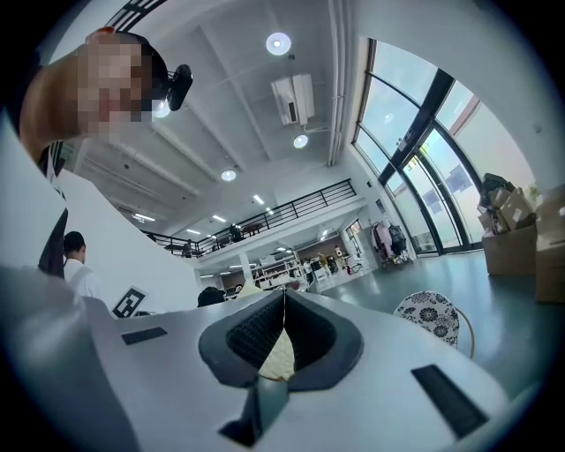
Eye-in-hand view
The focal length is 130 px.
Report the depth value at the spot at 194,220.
about 6.37 m
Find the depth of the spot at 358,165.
about 4.10 m
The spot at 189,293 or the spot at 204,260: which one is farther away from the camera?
the spot at 204,260
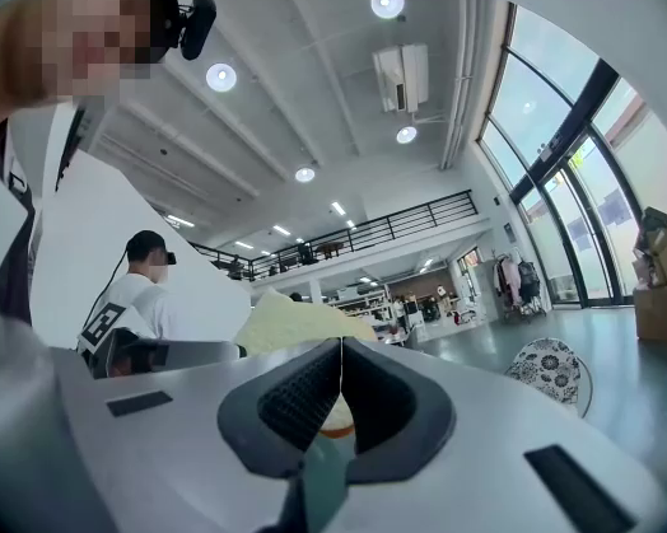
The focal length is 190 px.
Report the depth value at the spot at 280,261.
about 6.76 m
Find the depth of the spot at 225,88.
about 2.27 m
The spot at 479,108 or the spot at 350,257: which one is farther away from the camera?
the spot at 350,257
